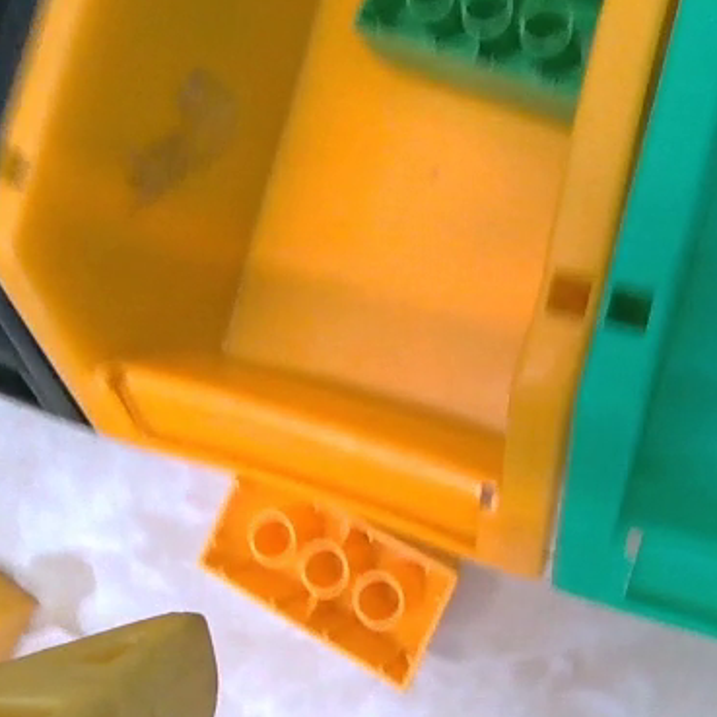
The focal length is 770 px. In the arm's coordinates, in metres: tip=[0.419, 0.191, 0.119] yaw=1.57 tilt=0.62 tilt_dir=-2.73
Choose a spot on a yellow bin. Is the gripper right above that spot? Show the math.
Yellow bin: at (298, 259)
Spot straight below the gripper: (561, 572)
Offset right in the image: about -0.079 m
Offset up in the image: about 0.079 m
Image right, in the arm's axes = (cos(yaw), sin(yaw)) = (cos(1.57), sin(1.57)) = (0.001, 1.000)
Image up, in the arm's axes = (-sin(yaw), cos(yaw)) = (-1.000, 0.001)
Move = offset right * image right + offset up * image up = -0.079 * (0.001, 1.000) + 0.079 * (-1.000, 0.001) = (-0.079, -0.079) m
Goal = tip + move = (0.419, 0.191) + (-0.079, -0.079) = (0.340, 0.112) m
Distance to move = sqrt((-0.079)^2 + (-0.079)^2) = 0.112 m
Lined up (within 0.02 m)? 0.112 >= 0.02, so no
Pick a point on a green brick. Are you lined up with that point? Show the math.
Green brick: at (496, 20)
Spot straight below the gripper: (561, 572)
Offset right in the image: about -0.016 m
Offset up in the image: about 0.131 m
Image right, in the arm's axes = (cos(yaw), sin(yaw)) = (cos(1.57), sin(1.57)) = (0.001, 1.000)
Image up, in the arm's axes = (-sin(yaw), cos(yaw)) = (-1.000, 0.001)
Move = offset right * image right + offset up * image up = -0.016 * (0.001, 1.000) + 0.131 * (-1.000, 0.001) = (-0.131, -0.016) m
Goal = tip + move = (0.419, 0.191) + (-0.131, -0.016) = (0.288, 0.175) m
Distance to move = sqrt((-0.131)^2 + (-0.016)^2) = 0.132 m
Lined up (within 0.02 m)? 0.132 >= 0.02, so no
